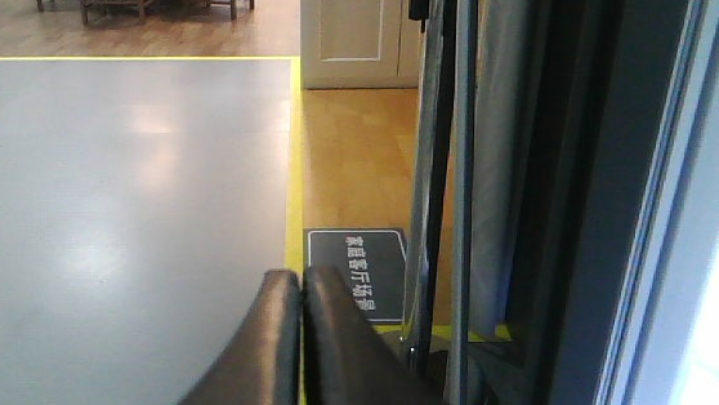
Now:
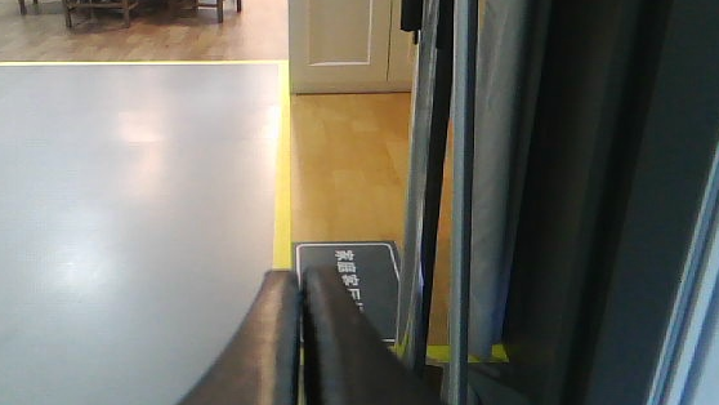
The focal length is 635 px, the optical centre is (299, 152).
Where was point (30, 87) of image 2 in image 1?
[48, 81]
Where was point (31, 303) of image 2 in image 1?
[54, 283]
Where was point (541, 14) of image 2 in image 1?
[543, 6]
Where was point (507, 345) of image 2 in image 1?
[509, 324]
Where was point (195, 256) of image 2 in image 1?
[210, 241]
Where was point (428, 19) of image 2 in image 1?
[435, 10]
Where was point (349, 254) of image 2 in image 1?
[359, 240]
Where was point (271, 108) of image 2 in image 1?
[283, 103]
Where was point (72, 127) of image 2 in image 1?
[90, 119]
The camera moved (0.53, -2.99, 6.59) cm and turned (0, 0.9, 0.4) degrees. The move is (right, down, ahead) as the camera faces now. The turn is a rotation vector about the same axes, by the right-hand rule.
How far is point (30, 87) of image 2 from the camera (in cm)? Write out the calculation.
Same point in image 1: (48, 81)
Lens distortion: small
With the camera's turn undone = (48, 81) rotated by (0, -0.9, -0.4) degrees = (36, 82)
Shift in x = 36 - 30 = 6 px, too small to triangulate
Estimated depth ~ 334.1 cm
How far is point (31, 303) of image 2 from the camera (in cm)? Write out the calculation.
Same point in image 1: (54, 283)
Lens distortion: small
With the camera's turn undone = (54, 283) rotated by (0, -0.9, -0.4) degrees = (43, 286)
Shift in y = 286 - 303 = -17 px
Pixels from centre = 286 - 152 = 134 px
Depth = (focal length * move down - pixels from centre * move ahead) / shift = (635 * (-2.99) - 134 * 6.59) / (-17) = (-1898.65 - 883.06) / (-17) = -2781.71 / (-17) = 163.6 cm
